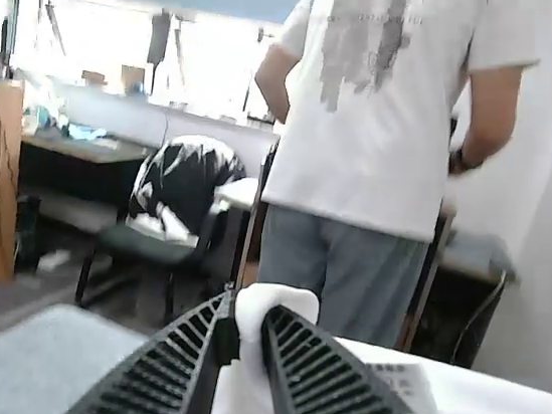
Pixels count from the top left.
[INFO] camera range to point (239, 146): 212.9 cm
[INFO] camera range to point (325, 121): 88.5 cm
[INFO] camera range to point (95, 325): 65.6 cm
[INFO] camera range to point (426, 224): 87.6 cm
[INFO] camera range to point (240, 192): 177.5 cm
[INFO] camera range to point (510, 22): 77.8 cm
